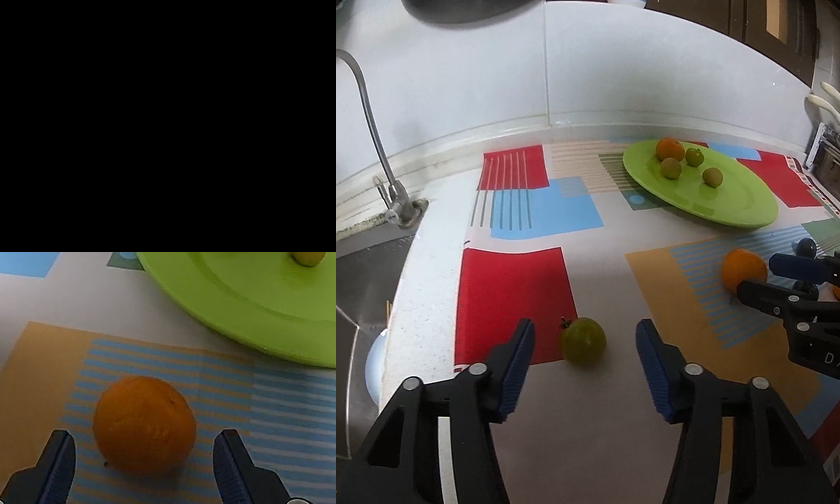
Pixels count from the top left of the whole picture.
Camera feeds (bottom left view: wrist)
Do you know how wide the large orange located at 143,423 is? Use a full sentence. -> The estimated width of the large orange located at 143,423 is 3.9 centimeters.
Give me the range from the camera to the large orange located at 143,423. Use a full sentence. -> From where the picture was taken, the large orange located at 143,423 is about 12.4 centimeters away.
